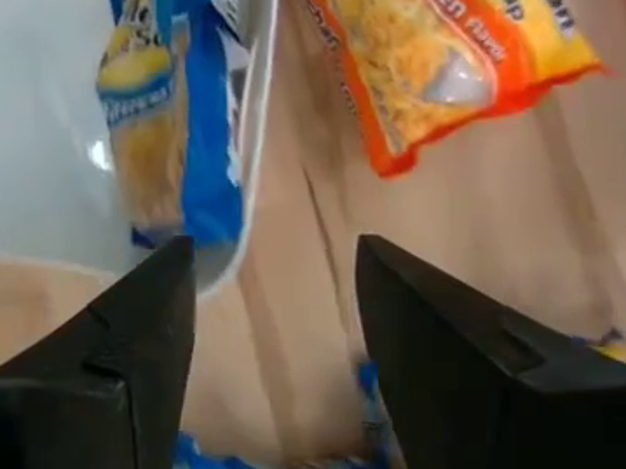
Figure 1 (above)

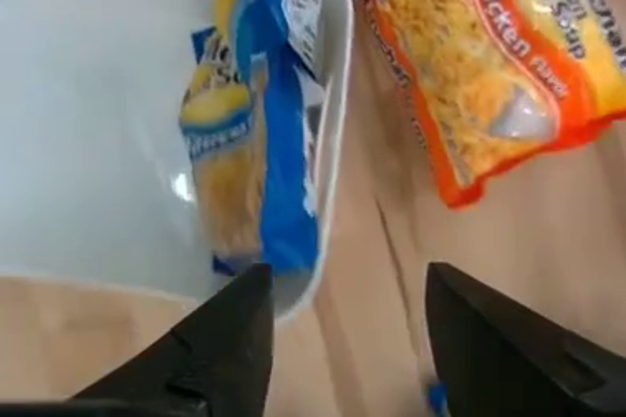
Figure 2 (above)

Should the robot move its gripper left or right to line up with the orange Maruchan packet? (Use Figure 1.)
right
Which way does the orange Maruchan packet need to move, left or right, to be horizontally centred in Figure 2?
left
